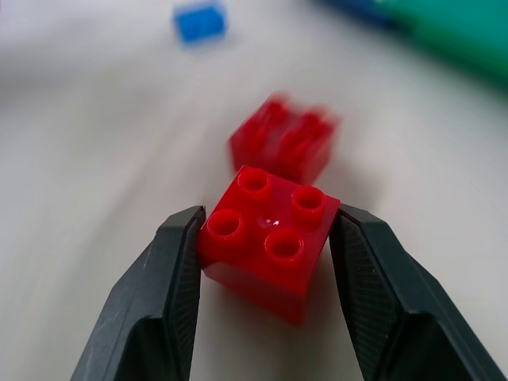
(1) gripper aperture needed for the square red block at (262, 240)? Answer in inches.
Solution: 1.2 inches or so.
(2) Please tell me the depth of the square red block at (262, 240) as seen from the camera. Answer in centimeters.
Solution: About 8.1 centimeters.
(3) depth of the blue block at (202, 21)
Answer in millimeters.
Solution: 195 millimeters from the camera.
